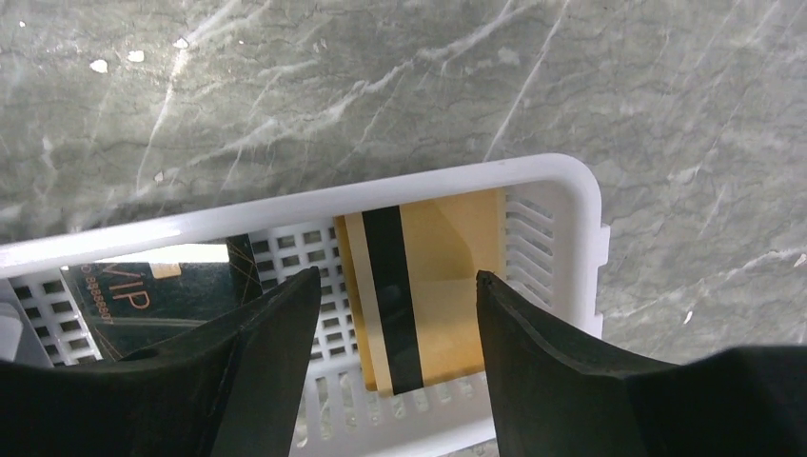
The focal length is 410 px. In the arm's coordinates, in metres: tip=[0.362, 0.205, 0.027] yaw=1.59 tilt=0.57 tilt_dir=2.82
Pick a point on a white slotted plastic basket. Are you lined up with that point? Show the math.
White slotted plastic basket: pixel (432, 421)
Where the gripper would land: (395, 278)
Offset right in the image ≈ 0.011 m
Offset up in the image ≈ -0.055 m
Image right, in the arm's axes = (cos(yaw), sin(yaw)) = (cos(1.59), sin(1.59)) = (-0.019, 1.000)
Image up, in the arm's axes = (-sin(yaw), cos(yaw)) = (-1.000, -0.019)
Move = offset right × image right + offset up × image up = 0.011 × (-0.019, 1.000) + (-0.055) × (-1.000, -0.019) = (0.055, 0.012) m
New position = tip + move = (0.362, 0.205) + (0.055, 0.012) = (0.417, 0.217) m
Distance to move = √(0.055² + 0.012²) = 0.056 m
Lined up (within 0.02 m)? 0.056 ≥ 0.02, so no
